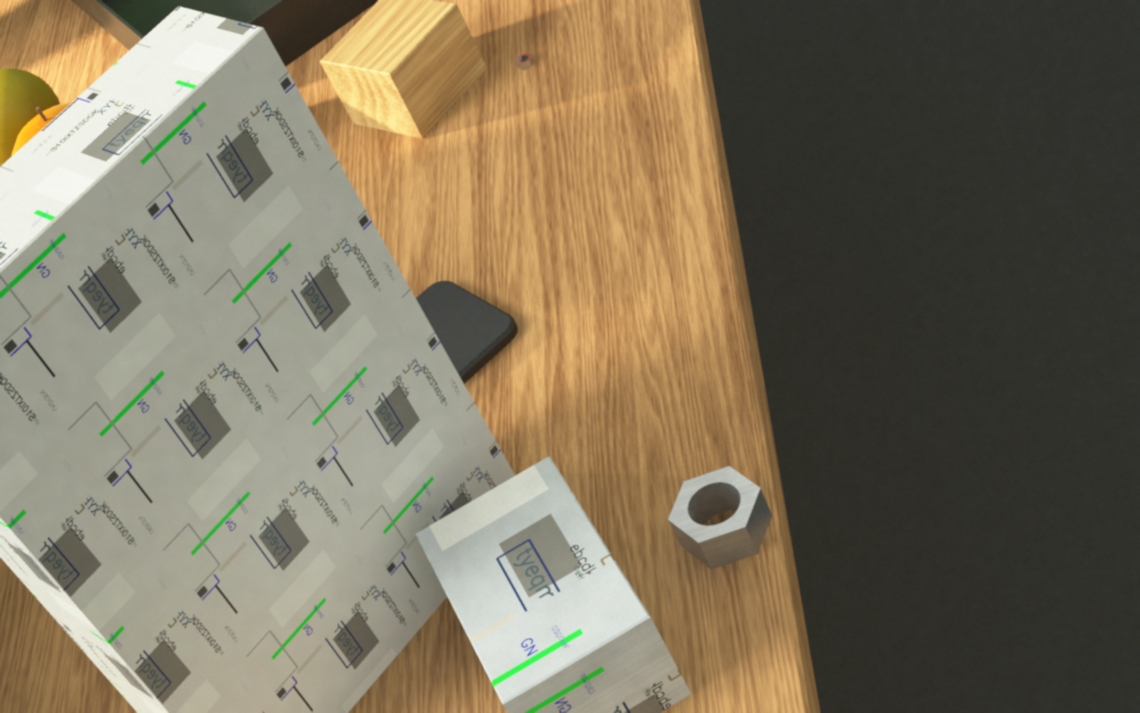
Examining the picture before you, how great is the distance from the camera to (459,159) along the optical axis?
1.156 meters

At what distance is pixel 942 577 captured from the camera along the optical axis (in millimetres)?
1648

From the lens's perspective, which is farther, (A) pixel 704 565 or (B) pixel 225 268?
(A) pixel 704 565

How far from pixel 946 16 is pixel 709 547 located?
1450 mm

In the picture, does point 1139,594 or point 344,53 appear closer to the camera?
point 344,53

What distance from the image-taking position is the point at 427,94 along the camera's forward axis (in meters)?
1.178

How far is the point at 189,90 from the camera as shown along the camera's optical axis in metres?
0.729

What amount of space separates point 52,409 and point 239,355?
86 millimetres

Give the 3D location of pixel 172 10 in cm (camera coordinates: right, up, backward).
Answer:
(-29.1, 25.3, -140.4)

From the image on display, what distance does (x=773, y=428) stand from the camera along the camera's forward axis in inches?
72.25

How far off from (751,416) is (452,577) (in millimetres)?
177

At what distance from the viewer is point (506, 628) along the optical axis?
2.653ft

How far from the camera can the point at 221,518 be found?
796 mm

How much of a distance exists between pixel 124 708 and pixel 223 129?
33.4 cm

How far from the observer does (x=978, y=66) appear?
2100 millimetres

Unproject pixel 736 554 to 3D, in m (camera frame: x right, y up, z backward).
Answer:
(0.075, -0.089, -0.864)

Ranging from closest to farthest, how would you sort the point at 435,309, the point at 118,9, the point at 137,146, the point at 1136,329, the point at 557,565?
the point at 137,146 → the point at 557,565 → the point at 435,309 → the point at 118,9 → the point at 1136,329
